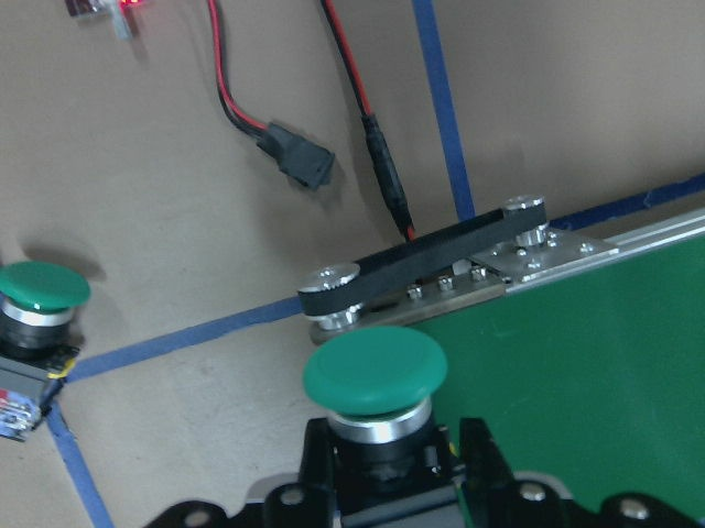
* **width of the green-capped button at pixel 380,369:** 3.9 centimetres
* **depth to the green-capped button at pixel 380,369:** 13.9 centimetres
